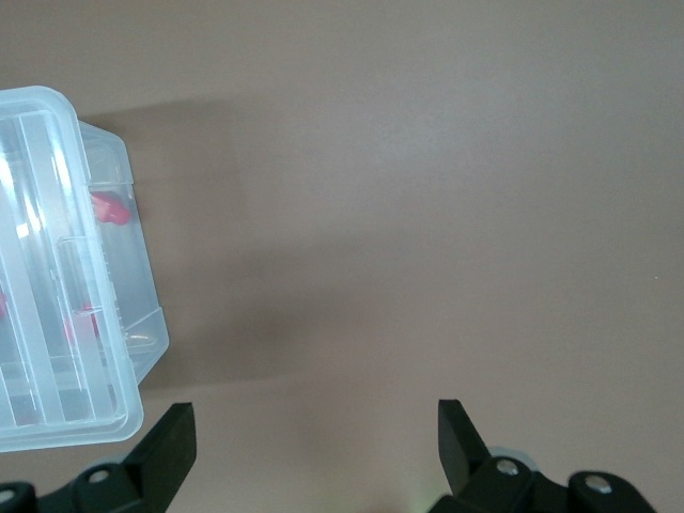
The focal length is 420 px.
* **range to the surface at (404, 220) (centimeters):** 59.6
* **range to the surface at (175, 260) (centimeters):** 62.0
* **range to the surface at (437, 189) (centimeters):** 58.7
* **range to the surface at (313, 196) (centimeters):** 59.6
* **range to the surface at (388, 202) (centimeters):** 59.3
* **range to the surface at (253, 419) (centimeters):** 66.1
